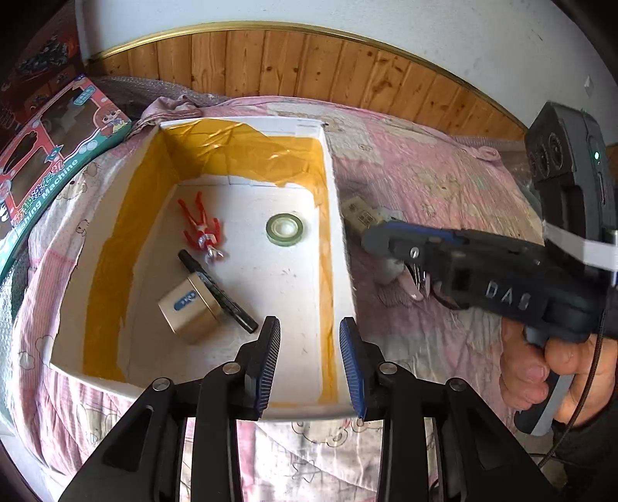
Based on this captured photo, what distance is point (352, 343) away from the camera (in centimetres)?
9.6

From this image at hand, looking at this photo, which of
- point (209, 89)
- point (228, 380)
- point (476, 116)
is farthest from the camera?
point (476, 116)

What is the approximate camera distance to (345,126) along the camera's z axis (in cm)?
51.0

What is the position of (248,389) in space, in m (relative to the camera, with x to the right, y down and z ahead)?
(-0.021, 0.044, 0.071)

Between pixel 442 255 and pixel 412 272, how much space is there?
0.210 metres

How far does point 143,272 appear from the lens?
248 mm

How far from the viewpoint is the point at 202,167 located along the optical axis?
308 mm

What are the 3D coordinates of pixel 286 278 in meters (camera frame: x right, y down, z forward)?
(-0.028, 0.020, 0.285)

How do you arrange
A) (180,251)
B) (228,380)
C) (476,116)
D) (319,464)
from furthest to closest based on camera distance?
1. (476,116)
2. (180,251)
3. (319,464)
4. (228,380)

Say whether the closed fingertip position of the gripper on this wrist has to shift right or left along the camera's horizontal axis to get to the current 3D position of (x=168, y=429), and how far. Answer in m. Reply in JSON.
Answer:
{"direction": "left", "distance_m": 0.042}

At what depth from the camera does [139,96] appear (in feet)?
1.263

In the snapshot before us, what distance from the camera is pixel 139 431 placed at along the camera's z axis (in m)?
0.045

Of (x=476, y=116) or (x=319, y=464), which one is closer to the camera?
(x=319, y=464)

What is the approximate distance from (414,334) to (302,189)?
26.6cm

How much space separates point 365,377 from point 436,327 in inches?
10.62

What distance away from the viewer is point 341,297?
147mm

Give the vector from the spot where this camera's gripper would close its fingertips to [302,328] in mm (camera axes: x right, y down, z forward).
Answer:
(-7, 40, 127)

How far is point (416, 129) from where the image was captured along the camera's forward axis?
58.9 cm

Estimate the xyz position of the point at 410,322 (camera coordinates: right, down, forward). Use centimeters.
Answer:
(13.4, 8.0, 28.6)

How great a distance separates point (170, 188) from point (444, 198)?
52.3cm

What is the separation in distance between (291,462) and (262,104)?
27.26 inches

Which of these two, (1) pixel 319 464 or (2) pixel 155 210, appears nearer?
(1) pixel 319 464

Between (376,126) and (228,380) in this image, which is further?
(376,126)

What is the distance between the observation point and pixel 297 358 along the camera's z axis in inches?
9.39

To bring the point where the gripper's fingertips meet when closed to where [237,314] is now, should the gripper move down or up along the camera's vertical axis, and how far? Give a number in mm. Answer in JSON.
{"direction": "down", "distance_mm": 22}

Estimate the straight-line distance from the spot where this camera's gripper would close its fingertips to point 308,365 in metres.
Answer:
0.131

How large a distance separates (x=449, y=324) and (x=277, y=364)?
0.244m
